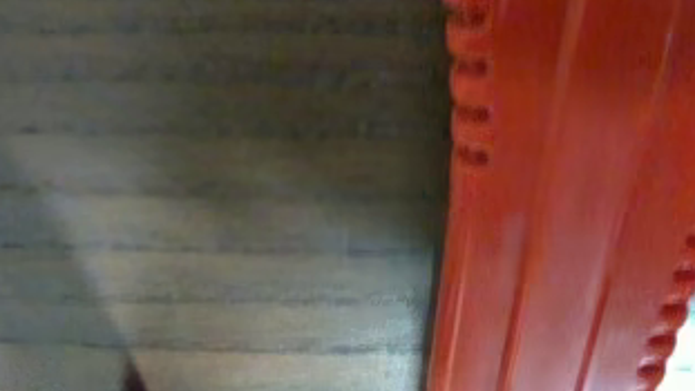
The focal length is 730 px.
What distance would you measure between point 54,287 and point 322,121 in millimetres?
40

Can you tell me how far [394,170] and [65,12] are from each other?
0.036 meters

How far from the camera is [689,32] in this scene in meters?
0.058

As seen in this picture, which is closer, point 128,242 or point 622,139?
point 622,139

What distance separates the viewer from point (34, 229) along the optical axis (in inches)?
3.57

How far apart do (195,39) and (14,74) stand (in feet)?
0.064

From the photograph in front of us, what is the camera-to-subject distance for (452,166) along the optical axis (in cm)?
7.2

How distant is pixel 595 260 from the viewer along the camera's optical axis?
2.73 inches

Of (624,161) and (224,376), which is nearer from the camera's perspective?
(624,161)

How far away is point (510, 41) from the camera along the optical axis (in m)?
0.062

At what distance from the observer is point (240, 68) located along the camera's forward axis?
0.252 ft

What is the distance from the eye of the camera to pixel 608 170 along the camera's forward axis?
0.213 ft

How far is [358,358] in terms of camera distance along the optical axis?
92 mm

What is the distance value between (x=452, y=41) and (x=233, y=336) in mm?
47

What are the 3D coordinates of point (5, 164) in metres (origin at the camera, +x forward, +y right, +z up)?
(0.087, -0.036, 0.003)

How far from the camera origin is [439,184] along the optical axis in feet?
0.257

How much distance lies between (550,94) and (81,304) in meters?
0.062

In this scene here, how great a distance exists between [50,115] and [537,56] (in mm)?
52

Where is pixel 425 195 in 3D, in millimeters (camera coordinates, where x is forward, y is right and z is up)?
(79, 9, 0)

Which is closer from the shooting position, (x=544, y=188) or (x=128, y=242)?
(x=544, y=188)

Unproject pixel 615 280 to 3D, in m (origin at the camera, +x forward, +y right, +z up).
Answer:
(0.070, 0.027, -0.009)
